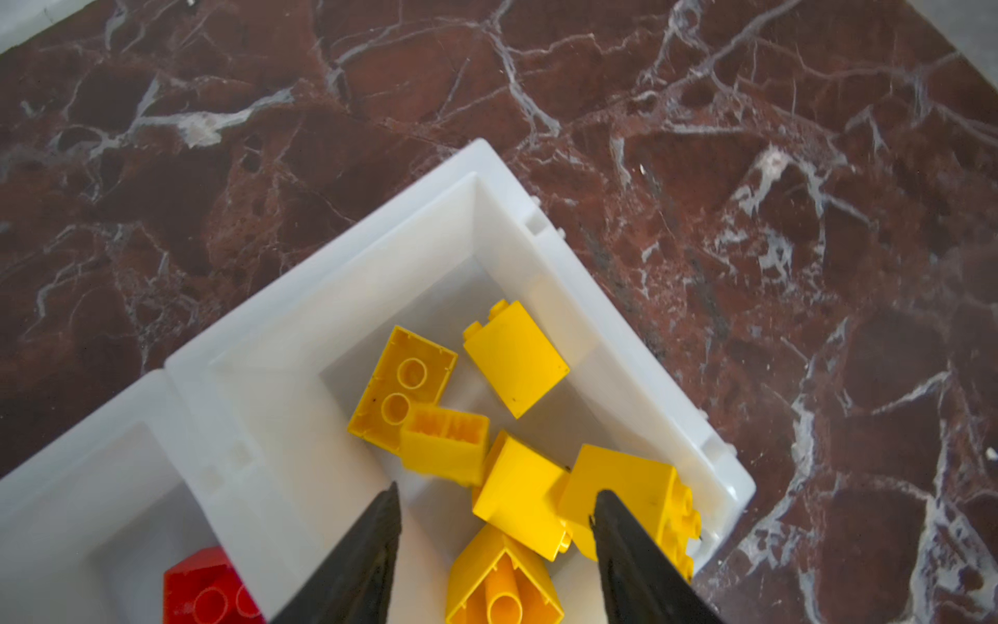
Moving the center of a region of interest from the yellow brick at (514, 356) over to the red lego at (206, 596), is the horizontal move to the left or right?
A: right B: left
B: left
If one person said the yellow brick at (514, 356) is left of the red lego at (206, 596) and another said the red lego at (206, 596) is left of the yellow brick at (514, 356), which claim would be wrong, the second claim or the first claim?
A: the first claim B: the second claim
A: the first claim
